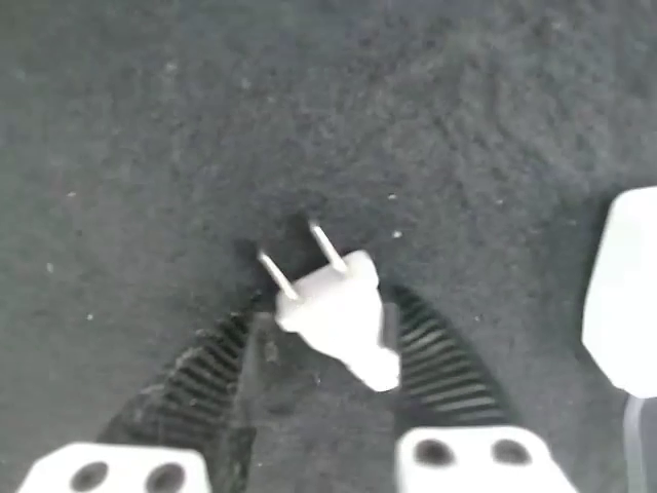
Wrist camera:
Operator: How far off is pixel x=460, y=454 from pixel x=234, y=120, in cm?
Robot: 7.3 centimetres
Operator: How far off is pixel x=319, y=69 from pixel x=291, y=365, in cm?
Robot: 7.8 centimetres
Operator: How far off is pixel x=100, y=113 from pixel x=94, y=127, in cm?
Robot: 0.3 centimetres
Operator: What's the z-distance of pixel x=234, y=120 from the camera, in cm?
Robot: 9.4 centimetres
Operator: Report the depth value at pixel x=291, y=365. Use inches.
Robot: 5.1 inches
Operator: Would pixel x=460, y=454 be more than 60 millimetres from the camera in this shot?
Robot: yes
